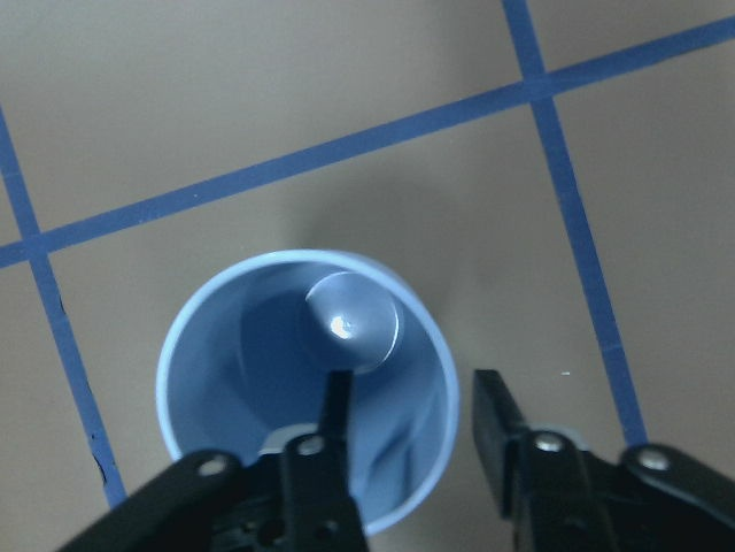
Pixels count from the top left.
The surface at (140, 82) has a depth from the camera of 0.238 m.
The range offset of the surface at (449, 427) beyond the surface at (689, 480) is 0.039 m.
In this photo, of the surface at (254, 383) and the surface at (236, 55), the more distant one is the surface at (236, 55).
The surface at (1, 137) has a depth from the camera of 0.244 m.
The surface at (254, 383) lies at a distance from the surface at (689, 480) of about 0.140 m.
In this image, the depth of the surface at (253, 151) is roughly 0.237 m.
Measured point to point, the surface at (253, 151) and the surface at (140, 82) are 0.059 m apart.
